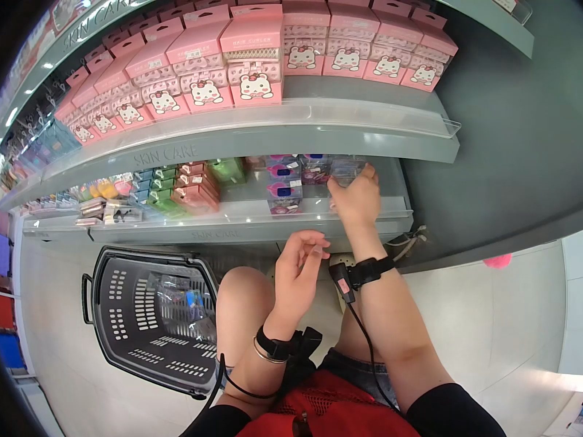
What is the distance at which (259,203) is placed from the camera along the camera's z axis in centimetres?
50.6

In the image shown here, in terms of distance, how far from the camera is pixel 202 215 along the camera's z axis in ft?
1.71

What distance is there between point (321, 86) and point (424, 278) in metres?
0.96

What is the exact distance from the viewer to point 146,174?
1.452 ft

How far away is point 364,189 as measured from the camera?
36.9cm

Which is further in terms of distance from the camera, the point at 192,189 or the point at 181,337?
the point at 181,337

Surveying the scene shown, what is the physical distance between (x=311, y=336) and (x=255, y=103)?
0.37 metres

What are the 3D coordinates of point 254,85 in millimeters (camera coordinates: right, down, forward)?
(-55, -182, 267)

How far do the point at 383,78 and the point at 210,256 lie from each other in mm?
861

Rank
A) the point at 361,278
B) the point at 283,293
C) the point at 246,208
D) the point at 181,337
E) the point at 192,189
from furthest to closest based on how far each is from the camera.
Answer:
1. the point at 181,337
2. the point at 246,208
3. the point at 192,189
4. the point at 361,278
5. the point at 283,293

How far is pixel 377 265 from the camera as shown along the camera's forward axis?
12.52 inches

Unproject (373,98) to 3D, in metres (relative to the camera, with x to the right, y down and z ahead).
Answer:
(0.144, -0.222, 0.347)

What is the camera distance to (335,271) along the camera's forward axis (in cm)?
36.2

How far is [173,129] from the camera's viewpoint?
12.39 inches

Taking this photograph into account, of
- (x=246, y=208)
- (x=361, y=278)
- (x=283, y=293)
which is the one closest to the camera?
(x=283, y=293)

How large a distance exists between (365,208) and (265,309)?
0.780 feet

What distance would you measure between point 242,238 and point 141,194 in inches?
10.72

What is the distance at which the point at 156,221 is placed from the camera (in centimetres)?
51.6

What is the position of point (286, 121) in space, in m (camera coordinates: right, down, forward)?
(-0.011, -0.147, 0.318)

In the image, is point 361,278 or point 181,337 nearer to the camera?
point 361,278

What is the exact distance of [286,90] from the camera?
1.132ft

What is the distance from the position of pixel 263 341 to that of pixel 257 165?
1.332ft
